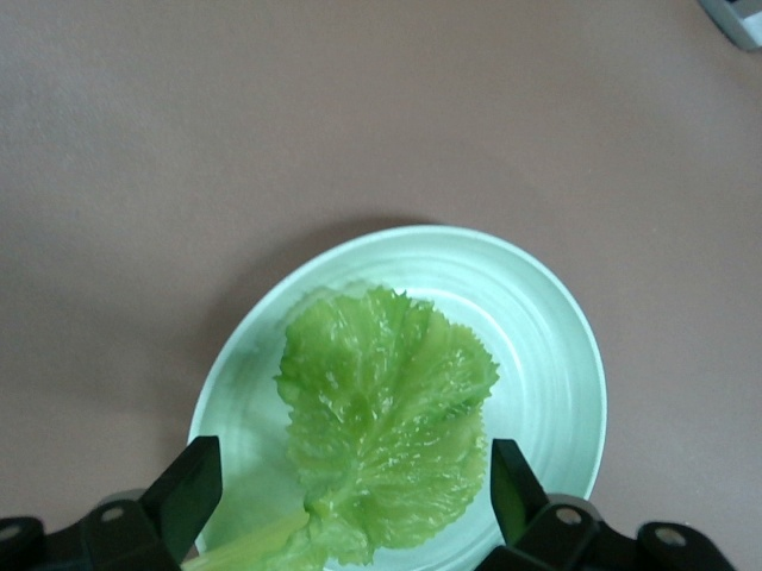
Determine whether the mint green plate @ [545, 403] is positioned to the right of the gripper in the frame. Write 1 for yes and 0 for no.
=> 1
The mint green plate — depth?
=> 237 millimeters
